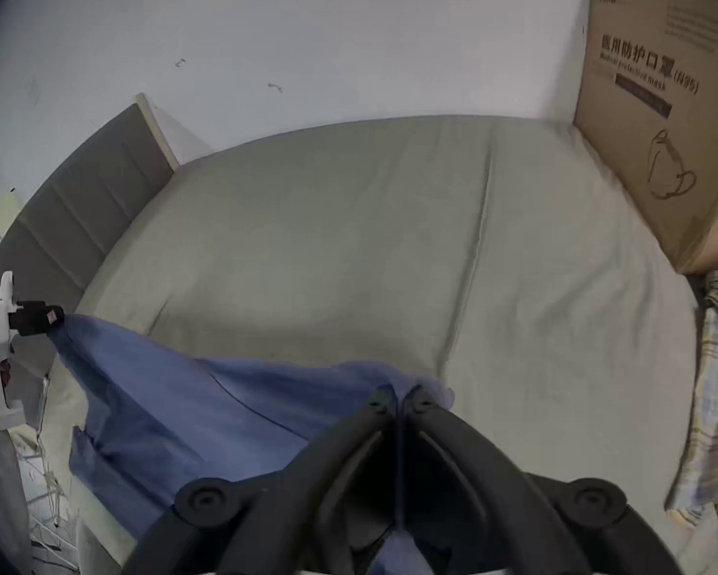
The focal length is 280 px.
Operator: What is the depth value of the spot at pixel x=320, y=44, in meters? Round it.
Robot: Around 0.57 m.
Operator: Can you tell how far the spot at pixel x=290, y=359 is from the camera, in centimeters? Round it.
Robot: Around 33 cm.
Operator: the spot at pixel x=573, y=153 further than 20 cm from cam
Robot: Yes.
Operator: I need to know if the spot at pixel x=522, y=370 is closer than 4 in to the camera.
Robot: No.
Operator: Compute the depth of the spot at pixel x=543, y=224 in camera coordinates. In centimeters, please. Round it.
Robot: Around 36 cm.
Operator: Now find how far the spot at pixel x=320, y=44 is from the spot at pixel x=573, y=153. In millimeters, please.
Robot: Around 728 mm.
